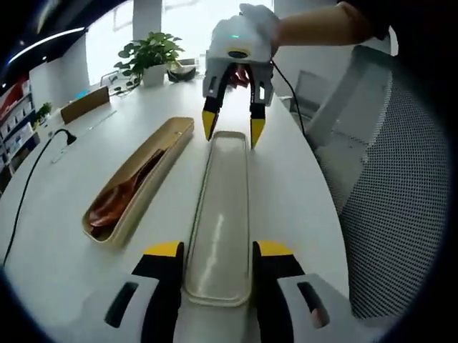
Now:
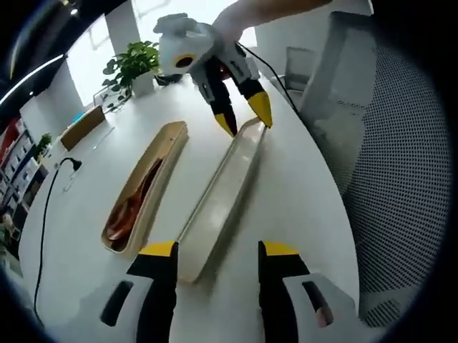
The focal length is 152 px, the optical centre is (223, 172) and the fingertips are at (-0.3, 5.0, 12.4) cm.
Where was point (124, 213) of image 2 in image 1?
[113, 199]
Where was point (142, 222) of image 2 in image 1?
[131, 213]
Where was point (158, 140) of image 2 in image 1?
[162, 131]
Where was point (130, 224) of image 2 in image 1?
[118, 212]
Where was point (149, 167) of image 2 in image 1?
[148, 156]
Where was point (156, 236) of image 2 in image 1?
[144, 231]
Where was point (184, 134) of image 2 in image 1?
[190, 132]
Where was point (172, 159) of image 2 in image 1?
[175, 153]
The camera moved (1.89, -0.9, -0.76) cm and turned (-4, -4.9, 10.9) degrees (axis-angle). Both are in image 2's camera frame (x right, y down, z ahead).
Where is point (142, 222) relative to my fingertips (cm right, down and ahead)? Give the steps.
Same point in image 1: (131, 213)
Lens distortion: too large to triangulate
Estimated depth: about 14.5 cm
Right of the camera: about -9.1 cm
Down from the camera: about 5.6 cm
From the fingertips = (right, down, depth) - fingertips = (-9.1, 5.6, 14.5) - (-0.3, 5.0, 12.4) = (-8.8, 0.6, 2.1) cm
Between the fingers? no
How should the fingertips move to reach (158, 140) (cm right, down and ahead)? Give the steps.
Same point in image 1: (162, 131)
Lens distortion: small
Corrected for the turn = (162, 131) rotated by (4, 4.9, -10.9) degrees = (168, 132)
Shift in x = 168 - 158 = 10 px
Pixels from centre = 168 - 223 = -55 px
Depth = (focal length * move right - pixels from centre * move ahead) / shift = (152 * 1.89 - (-55) * (-0.76)) / 10 = (287.28 - 41.8) / 10 = 245.48 / 10 = 24.5 cm
Right of the camera: about -11.5 cm
Down from the camera: about -5.7 cm
From the fingertips = (right, down, depth) - fingertips = (-11.5, -5.7, 24.5) - (-0.3, 5.0, 12.4) = (-11.2, -10.7, 12.1) cm
Between the fingers? no
